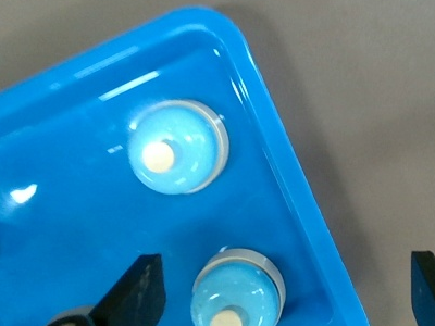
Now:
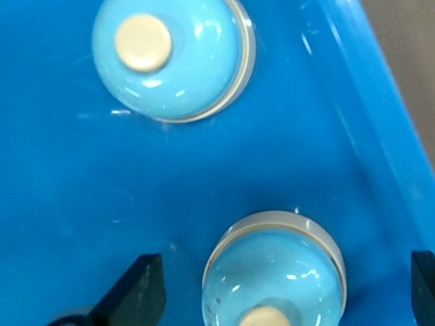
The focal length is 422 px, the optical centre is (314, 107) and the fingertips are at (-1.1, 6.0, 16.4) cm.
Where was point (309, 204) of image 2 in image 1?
[261, 245]
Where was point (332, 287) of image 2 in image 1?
[270, 299]
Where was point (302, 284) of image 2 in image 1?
[252, 297]
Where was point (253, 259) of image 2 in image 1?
[224, 280]
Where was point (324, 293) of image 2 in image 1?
[266, 303]
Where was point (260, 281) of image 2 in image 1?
[226, 294]
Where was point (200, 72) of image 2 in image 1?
[192, 168]
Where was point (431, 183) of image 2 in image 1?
[328, 241]
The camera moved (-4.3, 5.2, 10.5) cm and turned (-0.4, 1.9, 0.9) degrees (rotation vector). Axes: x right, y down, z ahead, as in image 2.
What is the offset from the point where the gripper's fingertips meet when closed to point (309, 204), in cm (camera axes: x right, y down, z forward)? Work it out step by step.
Match in image 1: (261, 245)
Lens distortion: small
Without the rotation = (261, 245) rotated by (0.4, -1.9, -0.9) degrees = (249, 243)
Shift in x = 249 - 309 = -60 px
Pixels from centre = 249 - 314 = -65 px
Depth = (focal length * move right - pixels from centre * move ahead) / shift = (422 * (-4.3) - (-65) * 10.5) / (-60) = (-1814.6 - (-682.5)) / (-60) = -1132.1 / (-60) = 18.9 cm
Right of the camera = (x - centre x) * depth / focal length = (309 - 314) * 18.9 / 422 = -0.2 cm
Down from the camera = (y - centre y) * depth / focal length = (204 - 107) * 18.9 / 422 = 4.3 cm
Offset = (right, down, depth) - fingertips = (-0.2, 4.3, 18.9) - (-1.1, 6.0, 16.4) = (0.9, -1.7, 2.5) cm
Between the fingers? no
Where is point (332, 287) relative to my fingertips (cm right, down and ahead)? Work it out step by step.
Match in image 1: (270, 299)
Lens distortion: small
Without the rotation = (270, 299) rotated by (0.4, -1.9, -0.9) degrees = (259, 297)
Shift in x = 259 - 332 = -73 px
Pixels from centre = 259 - 314 = -55 px
Depth = (focal length * move right - pixels from centre * move ahead) / shift = (422 * (-4.3) - (-55) * 10.5) / (-73) = (-1814.6 - (-577.5)) / (-73) = -1237.1 / (-73) = 16.9 cm
Right of the camera = (x - centre x) * depth / focal length = (332 - 314) * 16.9 / 422 = 0.7 cm
Down from the camera = (y - centre y) * depth / focal length = (287 - 107) * 16.9 / 422 = 7.2 cm
Offset = (right, down, depth) - fingertips = (0.7, 7.2, 16.9) - (-1.1, 6.0, 16.4) = (1.8, 1.2, 0.5) cm
Between the fingers? maybe
